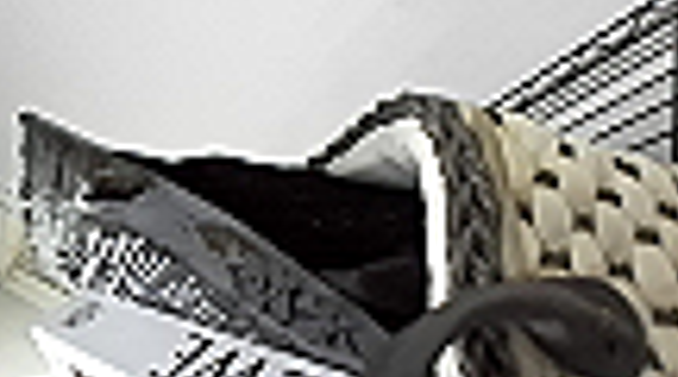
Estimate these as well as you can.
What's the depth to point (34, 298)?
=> approximately 245.1 cm
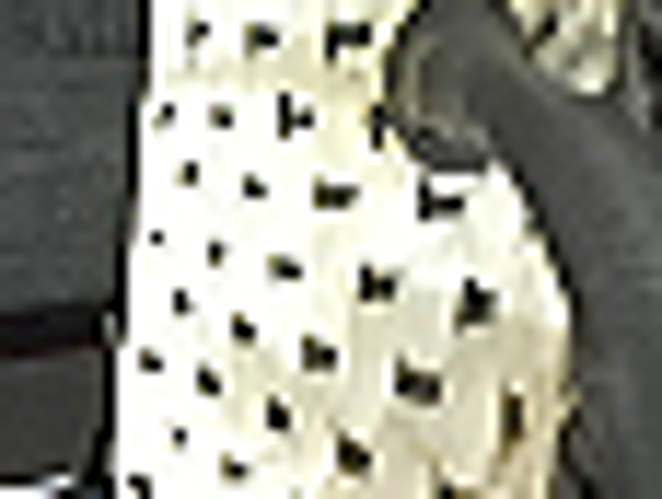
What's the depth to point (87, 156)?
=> approximately 68.5 cm
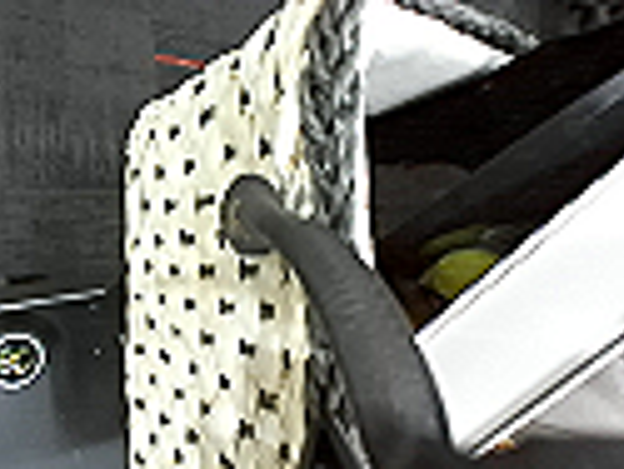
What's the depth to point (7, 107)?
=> approximately 66.6 cm
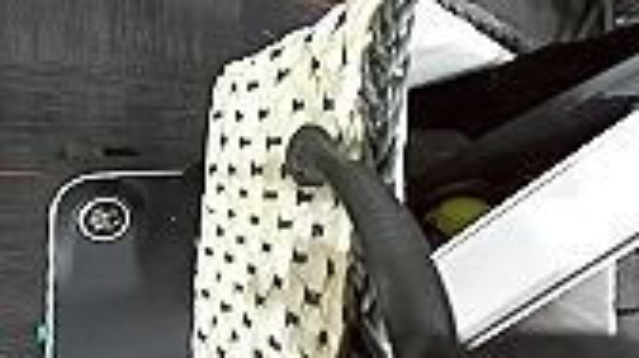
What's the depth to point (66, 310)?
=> approximately 39.5 cm
